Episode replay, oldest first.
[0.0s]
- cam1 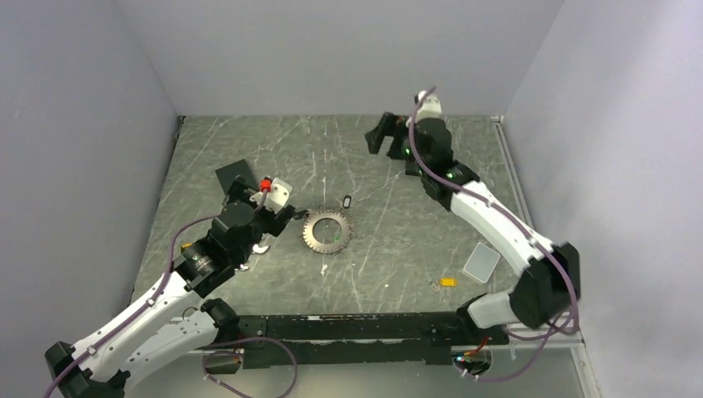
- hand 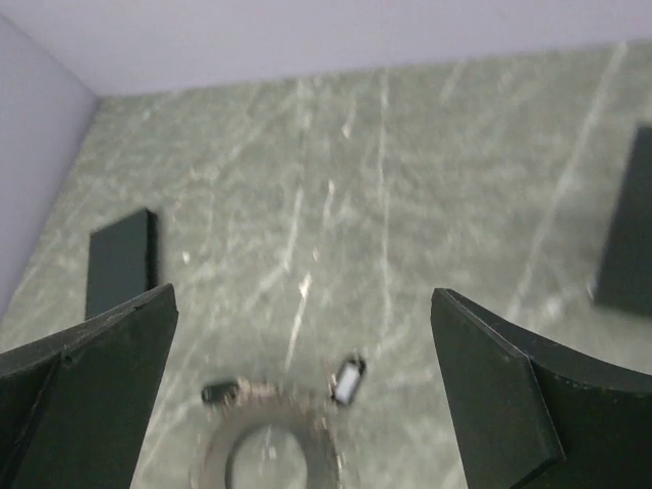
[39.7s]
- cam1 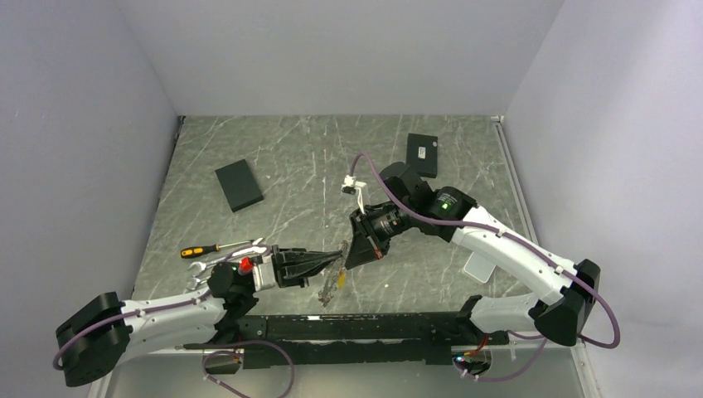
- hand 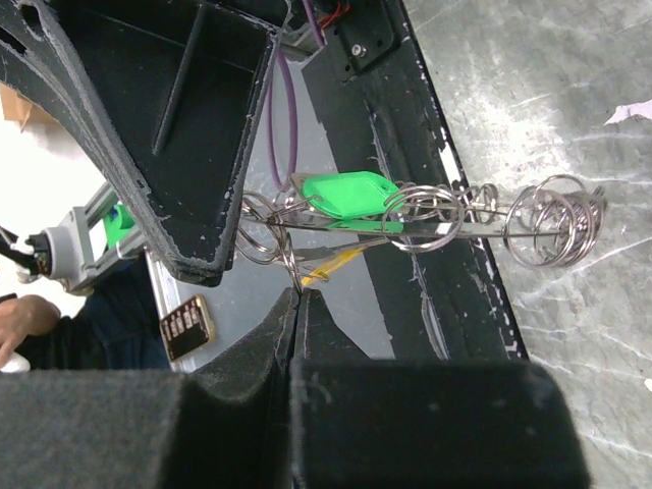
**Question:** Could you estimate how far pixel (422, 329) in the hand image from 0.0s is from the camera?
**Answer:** That's 40.4 cm.

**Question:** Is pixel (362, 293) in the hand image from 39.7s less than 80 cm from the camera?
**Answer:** Yep.

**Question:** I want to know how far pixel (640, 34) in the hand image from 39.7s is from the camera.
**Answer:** That's 27.6 cm.

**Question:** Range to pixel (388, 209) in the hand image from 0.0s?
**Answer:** About 46.4 cm.

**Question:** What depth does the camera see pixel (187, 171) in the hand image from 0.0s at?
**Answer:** Around 61.3 cm.

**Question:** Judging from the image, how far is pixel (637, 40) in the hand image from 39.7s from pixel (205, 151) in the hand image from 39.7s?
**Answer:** Around 29.6 cm.

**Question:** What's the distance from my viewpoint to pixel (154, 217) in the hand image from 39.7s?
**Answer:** About 10.8 cm from the camera.

